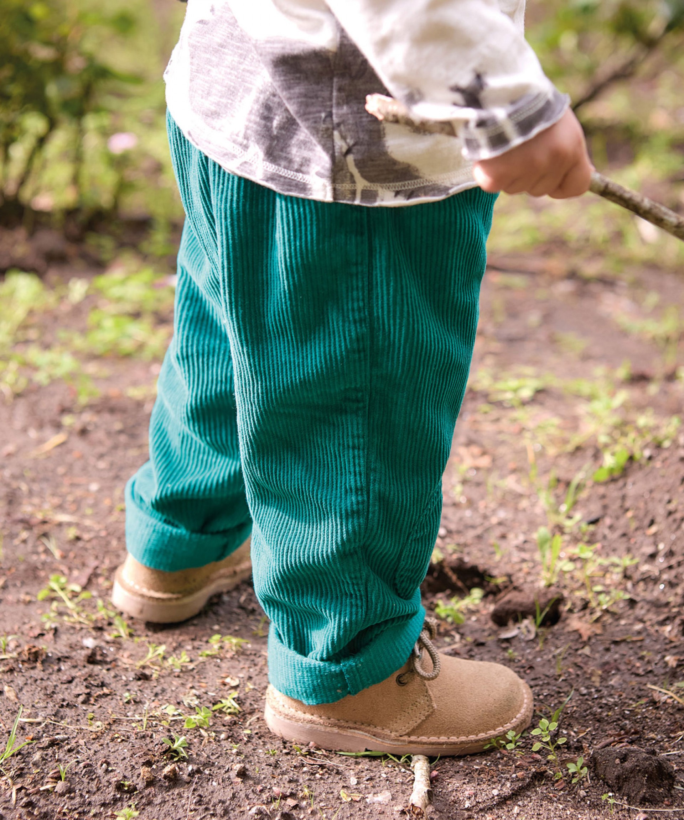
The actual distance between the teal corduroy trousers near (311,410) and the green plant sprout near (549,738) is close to 295 millimetres.
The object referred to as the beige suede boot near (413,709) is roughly 175 millimetres long.
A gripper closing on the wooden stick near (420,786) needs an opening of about 11 millimetres.
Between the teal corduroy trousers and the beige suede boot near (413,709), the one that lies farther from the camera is the beige suede boot.
